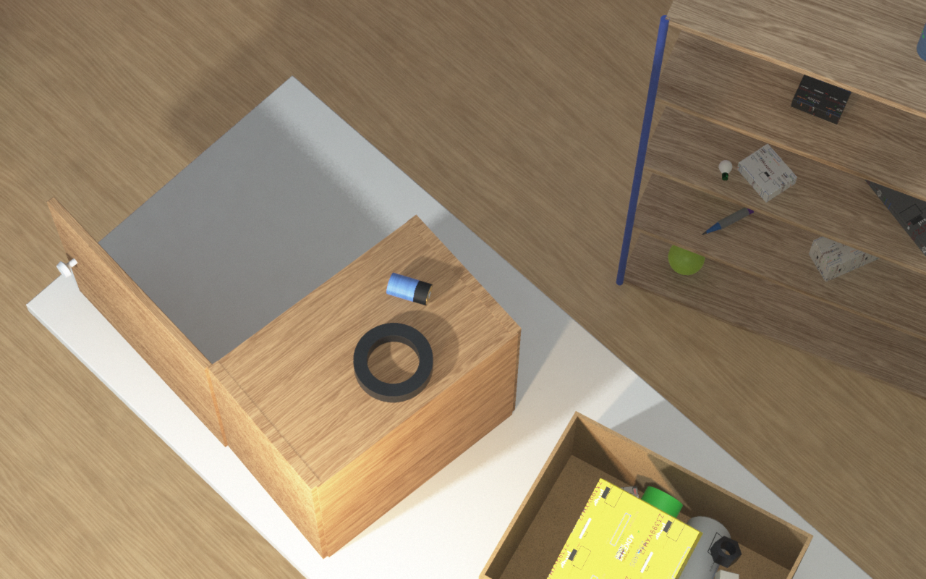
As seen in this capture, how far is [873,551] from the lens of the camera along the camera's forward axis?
4283 mm

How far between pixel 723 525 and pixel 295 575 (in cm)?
127.8

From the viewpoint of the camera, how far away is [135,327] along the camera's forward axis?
331.1 centimetres

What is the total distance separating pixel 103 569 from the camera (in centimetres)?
425.7

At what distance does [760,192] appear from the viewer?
4015 millimetres

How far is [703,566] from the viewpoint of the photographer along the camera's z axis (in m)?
3.17

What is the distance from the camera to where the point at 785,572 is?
3.30m

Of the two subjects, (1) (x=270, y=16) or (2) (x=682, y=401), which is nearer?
(2) (x=682, y=401)

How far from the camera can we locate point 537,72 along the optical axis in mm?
4749

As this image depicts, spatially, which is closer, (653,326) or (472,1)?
(653,326)

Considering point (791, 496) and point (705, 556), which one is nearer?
point (705, 556)

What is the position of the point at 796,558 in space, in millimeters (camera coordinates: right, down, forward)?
(508, 410, 3246)

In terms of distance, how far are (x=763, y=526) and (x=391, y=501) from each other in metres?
0.57

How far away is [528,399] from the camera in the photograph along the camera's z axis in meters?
3.42

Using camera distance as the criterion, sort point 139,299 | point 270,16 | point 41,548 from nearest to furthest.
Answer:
point 139,299, point 41,548, point 270,16

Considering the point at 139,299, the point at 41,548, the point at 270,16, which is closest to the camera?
the point at 139,299

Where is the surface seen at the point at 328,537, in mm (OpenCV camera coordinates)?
(-203, 376, 3229)

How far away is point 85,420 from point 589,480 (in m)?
1.42

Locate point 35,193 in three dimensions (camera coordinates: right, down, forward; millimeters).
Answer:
(-925, -208, 4612)

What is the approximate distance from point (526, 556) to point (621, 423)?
10.67 inches

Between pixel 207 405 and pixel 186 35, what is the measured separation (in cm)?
170.8

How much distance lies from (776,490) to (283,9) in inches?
61.05

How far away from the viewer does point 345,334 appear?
3118 mm
